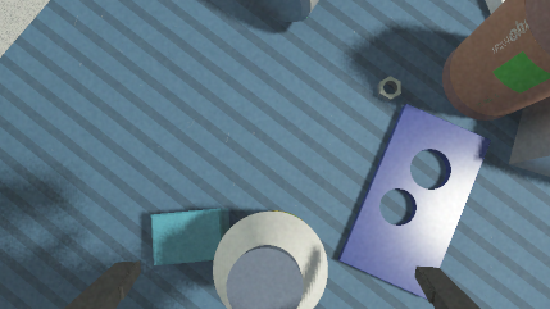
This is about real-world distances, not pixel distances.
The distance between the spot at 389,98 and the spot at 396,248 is 115 mm.
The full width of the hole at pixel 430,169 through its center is 31 mm.
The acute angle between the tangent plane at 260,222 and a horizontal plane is 61°.
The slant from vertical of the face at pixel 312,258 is 29°.
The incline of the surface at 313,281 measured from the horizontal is 61°.
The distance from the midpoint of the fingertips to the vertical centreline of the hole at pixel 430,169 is 122 mm.
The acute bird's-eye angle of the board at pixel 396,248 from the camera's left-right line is 66°.
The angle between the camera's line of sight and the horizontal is 82°.
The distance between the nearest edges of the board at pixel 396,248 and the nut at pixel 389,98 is 9 mm.
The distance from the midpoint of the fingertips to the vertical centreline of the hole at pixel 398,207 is 88 mm.
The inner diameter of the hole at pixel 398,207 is 28 mm.
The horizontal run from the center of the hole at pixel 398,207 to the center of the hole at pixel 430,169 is 38 mm.
